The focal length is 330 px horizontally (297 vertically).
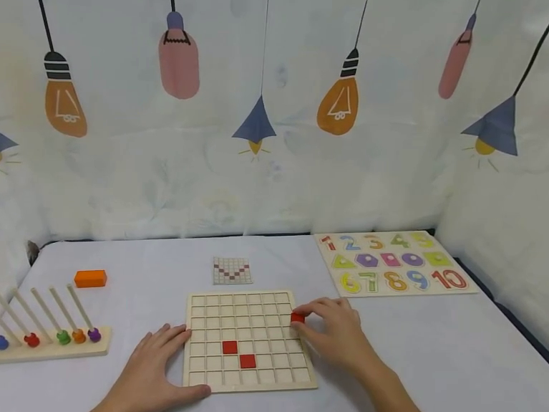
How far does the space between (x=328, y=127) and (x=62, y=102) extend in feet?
1.746

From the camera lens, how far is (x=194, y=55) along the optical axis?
0.610 m

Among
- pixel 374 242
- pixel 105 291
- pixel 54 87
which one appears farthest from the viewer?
pixel 374 242

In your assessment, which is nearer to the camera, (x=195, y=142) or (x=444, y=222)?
(x=195, y=142)

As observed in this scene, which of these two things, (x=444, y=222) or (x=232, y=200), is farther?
(x=444, y=222)

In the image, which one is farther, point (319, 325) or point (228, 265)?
point (228, 265)

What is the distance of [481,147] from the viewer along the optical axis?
0.821 m

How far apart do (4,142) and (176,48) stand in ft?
1.329

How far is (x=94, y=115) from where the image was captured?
2.034 ft

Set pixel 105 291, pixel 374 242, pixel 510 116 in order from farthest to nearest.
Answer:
pixel 374 242 → pixel 510 116 → pixel 105 291

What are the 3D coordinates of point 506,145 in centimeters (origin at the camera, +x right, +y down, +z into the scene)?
(46.5, -13.3, 77.4)

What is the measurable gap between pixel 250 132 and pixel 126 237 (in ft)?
1.429

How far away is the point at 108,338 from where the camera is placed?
1.817 ft

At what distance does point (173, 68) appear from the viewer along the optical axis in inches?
24.29

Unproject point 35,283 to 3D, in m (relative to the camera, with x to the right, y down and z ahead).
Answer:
(-0.517, 0.185, 0.639)

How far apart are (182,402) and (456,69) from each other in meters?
0.825

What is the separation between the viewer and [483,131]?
2.712 feet

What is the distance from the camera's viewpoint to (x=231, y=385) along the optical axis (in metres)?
0.524

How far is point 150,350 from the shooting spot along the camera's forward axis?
51.8 cm

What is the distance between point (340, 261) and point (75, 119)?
0.677m

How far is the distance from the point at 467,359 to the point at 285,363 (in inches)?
13.24

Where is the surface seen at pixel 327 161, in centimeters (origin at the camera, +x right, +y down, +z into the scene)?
(12.4, -11.7, 83.9)

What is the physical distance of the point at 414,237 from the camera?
3.073 ft
